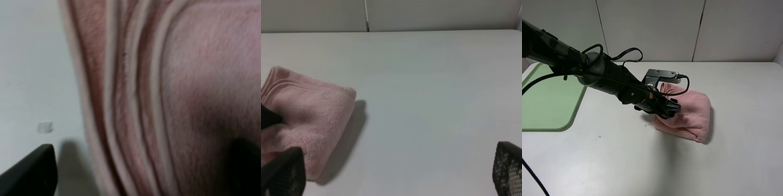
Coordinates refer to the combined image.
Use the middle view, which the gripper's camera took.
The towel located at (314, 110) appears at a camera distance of 34 centimetres.
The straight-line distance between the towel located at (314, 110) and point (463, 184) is 22 centimetres.
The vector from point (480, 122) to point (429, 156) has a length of 12 centimetres.
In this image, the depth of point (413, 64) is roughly 56 centimetres.
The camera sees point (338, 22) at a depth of 67 centimetres.
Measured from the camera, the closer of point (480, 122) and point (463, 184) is point (463, 184).
